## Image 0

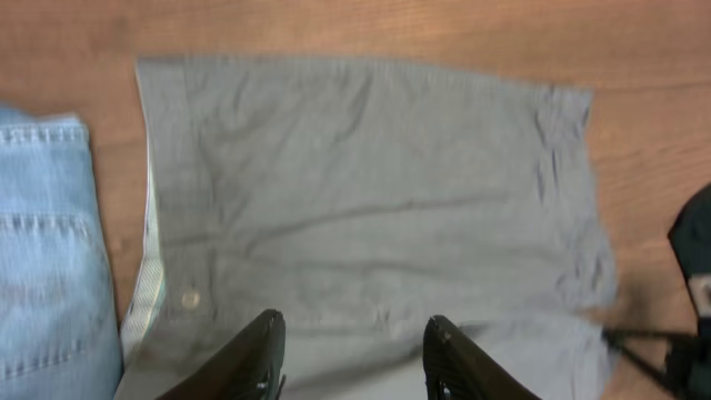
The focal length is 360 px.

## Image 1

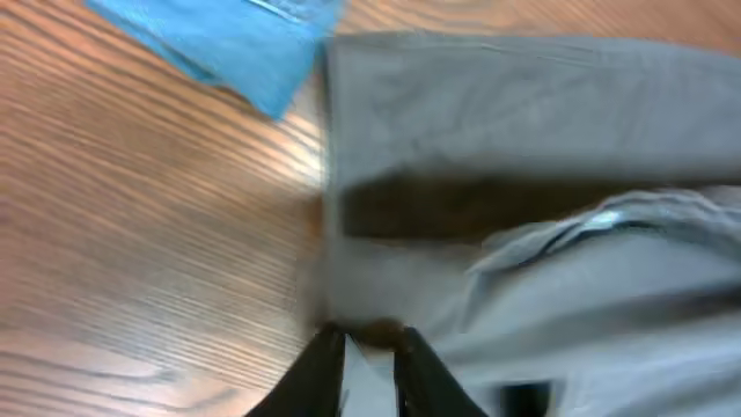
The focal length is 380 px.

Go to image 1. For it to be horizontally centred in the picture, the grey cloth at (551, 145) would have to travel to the left.
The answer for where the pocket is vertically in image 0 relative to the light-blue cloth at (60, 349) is up.
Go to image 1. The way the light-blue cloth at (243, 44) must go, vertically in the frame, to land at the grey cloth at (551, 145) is down.
